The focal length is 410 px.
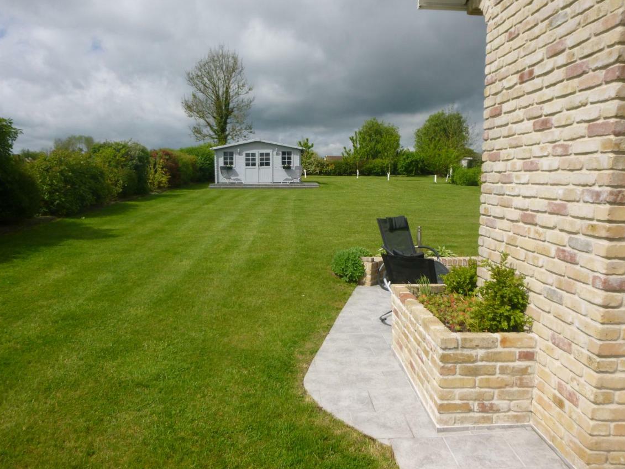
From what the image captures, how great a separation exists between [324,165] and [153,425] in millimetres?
39625

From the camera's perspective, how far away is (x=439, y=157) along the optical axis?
40063 millimetres

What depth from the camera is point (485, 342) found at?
9.50 ft

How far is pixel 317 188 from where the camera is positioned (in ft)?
85.1

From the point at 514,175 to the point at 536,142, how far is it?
36 centimetres

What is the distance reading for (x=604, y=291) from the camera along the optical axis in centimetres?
227

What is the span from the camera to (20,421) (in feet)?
10.1

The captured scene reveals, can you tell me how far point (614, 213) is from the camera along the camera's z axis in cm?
223

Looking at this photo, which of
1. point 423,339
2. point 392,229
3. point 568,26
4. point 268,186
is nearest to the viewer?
point 568,26

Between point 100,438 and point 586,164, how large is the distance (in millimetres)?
3636

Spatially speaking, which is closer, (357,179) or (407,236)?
(407,236)

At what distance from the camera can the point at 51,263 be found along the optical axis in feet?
24.8

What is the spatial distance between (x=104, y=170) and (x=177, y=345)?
44.7 feet

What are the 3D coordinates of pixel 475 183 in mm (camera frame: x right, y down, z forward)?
(12342, -3866, 31173)

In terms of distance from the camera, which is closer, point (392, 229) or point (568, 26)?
point (568, 26)

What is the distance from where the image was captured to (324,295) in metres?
6.40

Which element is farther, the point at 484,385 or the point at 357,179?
the point at 357,179

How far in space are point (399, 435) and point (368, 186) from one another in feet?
86.3

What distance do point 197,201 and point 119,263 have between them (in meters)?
10.8

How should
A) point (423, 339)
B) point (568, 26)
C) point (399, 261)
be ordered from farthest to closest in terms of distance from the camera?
point (399, 261)
point (423, 339)
point (568, 26)

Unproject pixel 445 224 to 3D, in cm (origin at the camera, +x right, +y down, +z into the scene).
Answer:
(437, -32, 1354)

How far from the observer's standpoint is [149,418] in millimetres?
3114

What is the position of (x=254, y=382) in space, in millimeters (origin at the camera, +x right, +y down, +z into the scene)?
(-521, 1332, 3672)
